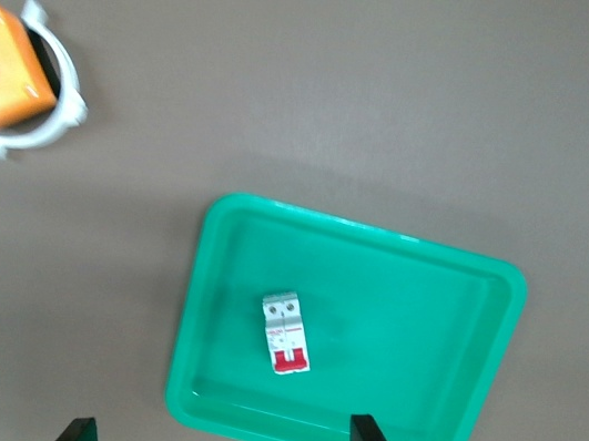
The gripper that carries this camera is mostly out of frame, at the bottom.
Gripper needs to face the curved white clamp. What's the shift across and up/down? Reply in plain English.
Pointing the fingers straight at the curved white clamp calls for a shift of 6.6 inches to the left and 7.1 inches up.
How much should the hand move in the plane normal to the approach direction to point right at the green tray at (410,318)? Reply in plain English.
The sideways and vertical offset from the gripper's axis to the green tray at (410,318) is 7.3 inches to the right and 1.2 inches down.
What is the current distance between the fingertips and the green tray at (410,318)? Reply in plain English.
The green tray is located 13.9 inches from the end effector's fingertips.
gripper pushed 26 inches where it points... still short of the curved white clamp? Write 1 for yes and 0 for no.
0
